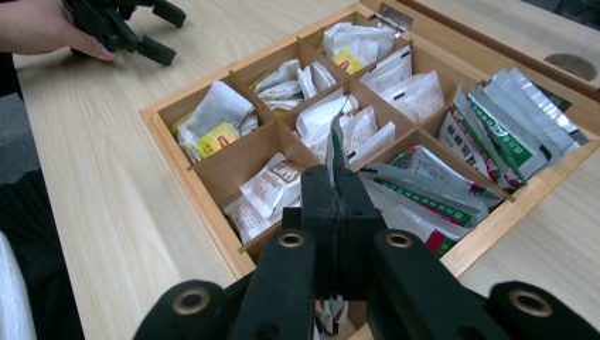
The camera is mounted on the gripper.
What's the as-the-crow-flies distance from point (317,201) to point (522,240)? In millimetres, please. Format: JSON -> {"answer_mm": 226}
Range to point (317,201)? In millimetres, please. Format: JSON -> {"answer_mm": 87}
What distance is point (177,58) from the camera at? In millimetres, please. Format: JSON -> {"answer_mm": 399}
Estimate how far from the lens point (510,29) is. In millimetres, please. Format: JSON -> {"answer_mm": 379}
Estimate the camera's range to point (285,140). In millimetres, please. Format: JSON -> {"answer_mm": 231}
